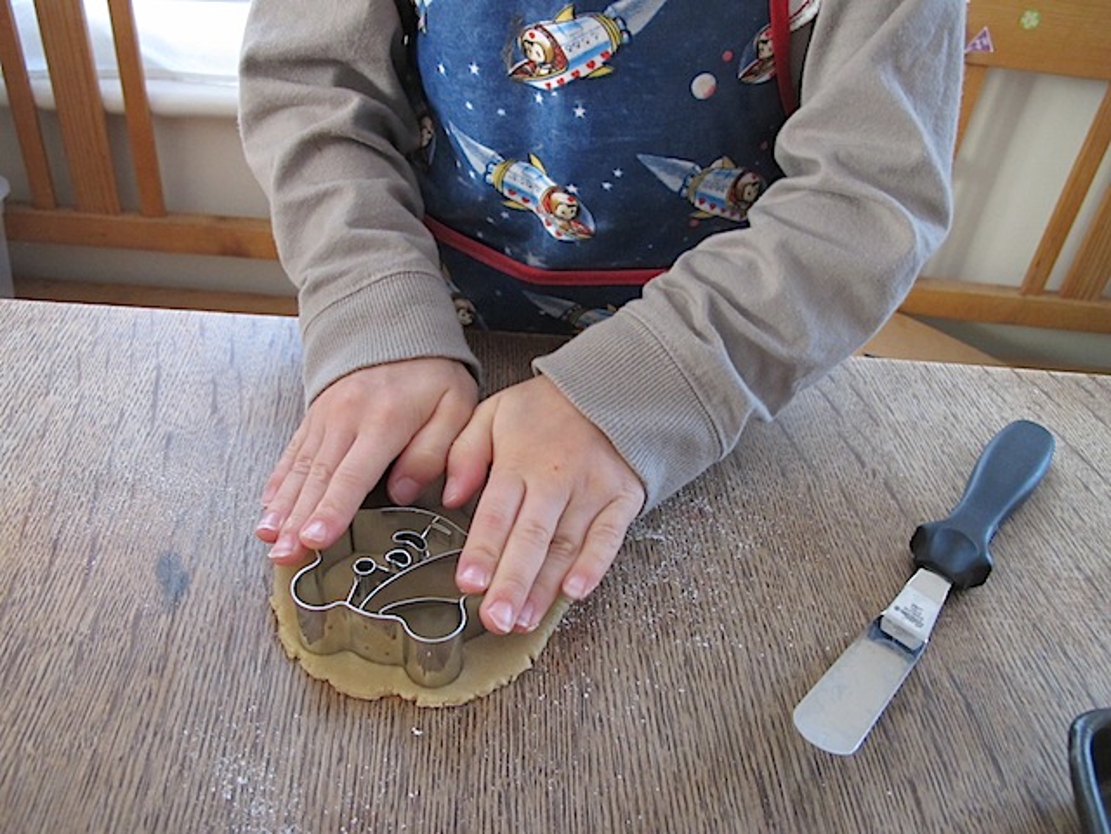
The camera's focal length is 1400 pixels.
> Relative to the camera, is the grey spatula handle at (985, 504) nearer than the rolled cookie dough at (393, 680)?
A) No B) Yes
A) No
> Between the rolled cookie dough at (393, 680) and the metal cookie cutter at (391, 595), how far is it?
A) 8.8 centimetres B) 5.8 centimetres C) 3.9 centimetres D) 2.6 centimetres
C) 3.9 centimetres
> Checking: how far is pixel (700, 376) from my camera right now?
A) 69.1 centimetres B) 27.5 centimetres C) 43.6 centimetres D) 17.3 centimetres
A) 69.1 centimetres
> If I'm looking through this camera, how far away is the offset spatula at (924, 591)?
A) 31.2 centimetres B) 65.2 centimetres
B) 65.2 centimetres
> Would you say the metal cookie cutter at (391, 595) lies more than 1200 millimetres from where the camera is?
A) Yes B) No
B) No
